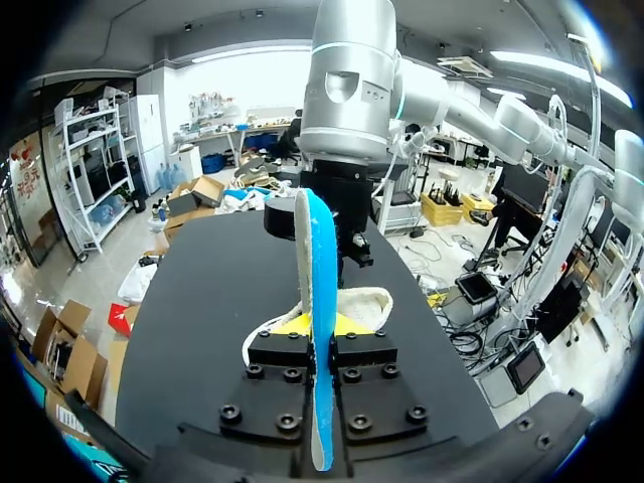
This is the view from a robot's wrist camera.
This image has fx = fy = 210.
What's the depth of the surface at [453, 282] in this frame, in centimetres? 148.6 cm
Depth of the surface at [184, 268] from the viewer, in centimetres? 49.1 cm
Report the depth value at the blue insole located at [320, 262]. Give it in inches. 3.4 in
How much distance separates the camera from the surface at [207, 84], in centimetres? 323.0 cm
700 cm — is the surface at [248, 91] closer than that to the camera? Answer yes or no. yes
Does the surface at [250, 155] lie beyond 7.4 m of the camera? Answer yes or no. no
